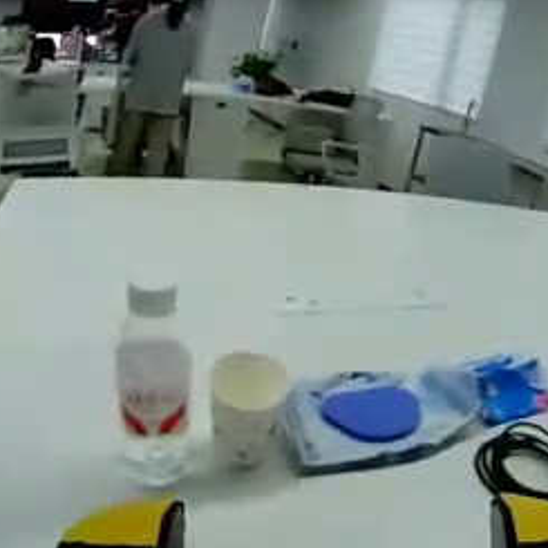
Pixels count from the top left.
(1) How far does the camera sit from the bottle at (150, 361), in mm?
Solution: The bottle at (150, 361) sits about 292 mm away.
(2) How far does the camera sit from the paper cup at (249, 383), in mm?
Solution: The paper cup at (249, 383) sits about 377 mm away.
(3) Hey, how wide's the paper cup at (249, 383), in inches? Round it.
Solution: Best guess: 2 in.
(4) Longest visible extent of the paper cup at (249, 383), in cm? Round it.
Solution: Estimated 10 cm.
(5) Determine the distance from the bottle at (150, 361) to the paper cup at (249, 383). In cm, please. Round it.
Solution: About 10 cm apart.
